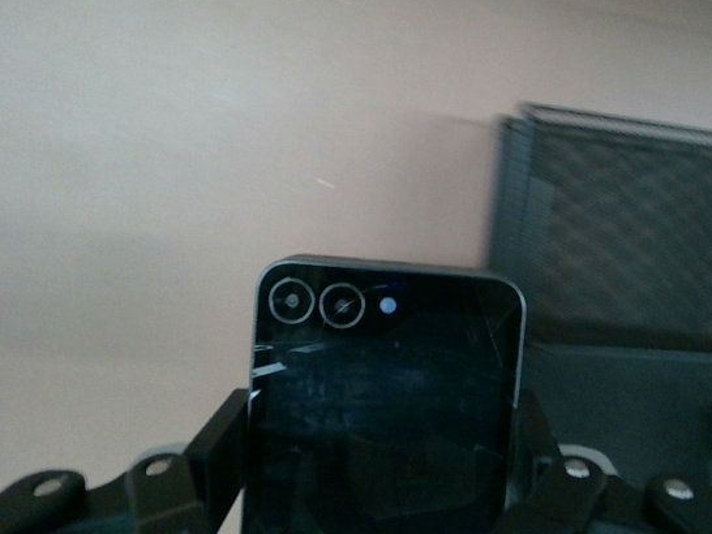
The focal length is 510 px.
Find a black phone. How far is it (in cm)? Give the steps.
Position in the image: (386, 364)
Opposite edges: (251, 394), (514, 410)
Apparent size = sqrt((514 - 251)^2 + (410 - 394)^2) = 263 px
True size: about 7.1 cm
Depth = focal length * true size / apparent size = 510 * 7.1 / 263 = 13.8 cm
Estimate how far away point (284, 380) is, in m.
0.135
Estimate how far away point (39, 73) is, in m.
0.362
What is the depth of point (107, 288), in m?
0.378
